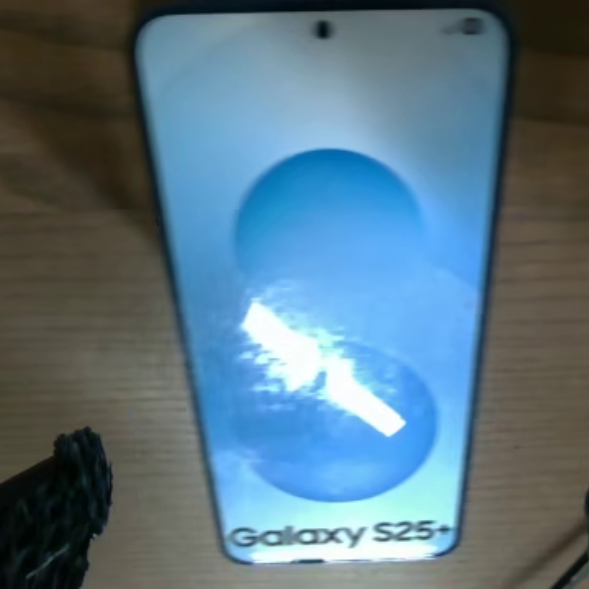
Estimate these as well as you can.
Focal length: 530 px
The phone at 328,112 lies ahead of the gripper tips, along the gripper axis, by 4 centimeters.
